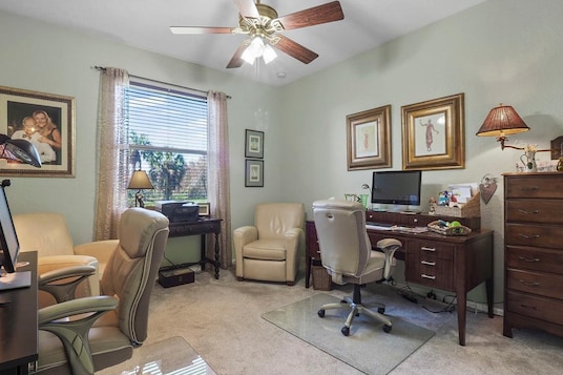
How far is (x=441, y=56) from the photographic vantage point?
3006 mm

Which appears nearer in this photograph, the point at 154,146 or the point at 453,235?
the point at 453,235

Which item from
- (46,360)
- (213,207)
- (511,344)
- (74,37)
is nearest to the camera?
(46,360)

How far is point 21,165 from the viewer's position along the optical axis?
8.81ft

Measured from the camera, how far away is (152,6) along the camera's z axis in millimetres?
2621

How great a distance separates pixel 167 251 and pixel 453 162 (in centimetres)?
337

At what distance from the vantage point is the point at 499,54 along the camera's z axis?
2661 millimetres

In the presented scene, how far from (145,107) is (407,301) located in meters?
3.66

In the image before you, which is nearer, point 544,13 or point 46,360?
point 46,360

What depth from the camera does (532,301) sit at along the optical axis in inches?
86.3

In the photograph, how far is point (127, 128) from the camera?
3321 millimetres

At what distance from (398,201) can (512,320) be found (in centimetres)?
125

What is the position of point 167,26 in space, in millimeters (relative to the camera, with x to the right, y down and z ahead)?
(-1199, -1684, 2967)

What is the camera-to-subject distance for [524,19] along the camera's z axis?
99.7 inches

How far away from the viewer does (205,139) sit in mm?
4011

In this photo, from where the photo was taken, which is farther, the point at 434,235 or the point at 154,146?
the point at 154,146

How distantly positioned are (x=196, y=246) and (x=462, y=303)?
9.88ft

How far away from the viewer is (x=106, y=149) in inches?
123

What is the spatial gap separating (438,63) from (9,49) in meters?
4.20

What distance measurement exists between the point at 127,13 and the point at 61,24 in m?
0.80

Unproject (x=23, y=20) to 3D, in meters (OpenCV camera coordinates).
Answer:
(-2.52, -1.63, 2.69)

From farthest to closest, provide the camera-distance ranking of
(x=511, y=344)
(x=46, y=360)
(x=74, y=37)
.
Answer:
1. (x=74, y=37)
2. (x=511, y=344)
3. (x=46, y=360)

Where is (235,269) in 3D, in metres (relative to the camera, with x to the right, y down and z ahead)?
(-0.62, 1.08, 3.85)
